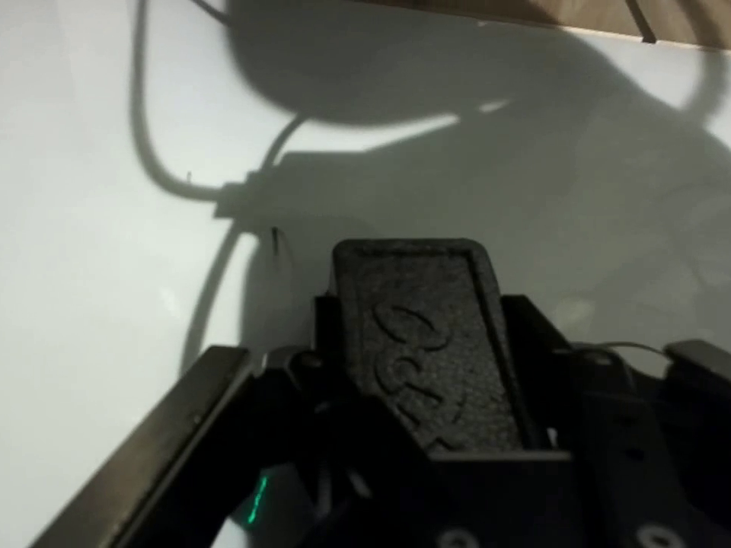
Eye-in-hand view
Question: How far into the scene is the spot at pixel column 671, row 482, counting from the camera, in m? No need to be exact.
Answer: 0.08 m

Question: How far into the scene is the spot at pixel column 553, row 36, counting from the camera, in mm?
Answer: 448 mm

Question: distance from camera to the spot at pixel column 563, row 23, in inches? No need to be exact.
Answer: 18 in

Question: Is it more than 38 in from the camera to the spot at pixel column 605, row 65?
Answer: no

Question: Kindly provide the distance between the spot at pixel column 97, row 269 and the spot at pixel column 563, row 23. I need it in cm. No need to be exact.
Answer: 41 cm

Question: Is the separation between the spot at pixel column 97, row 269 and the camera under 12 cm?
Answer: no

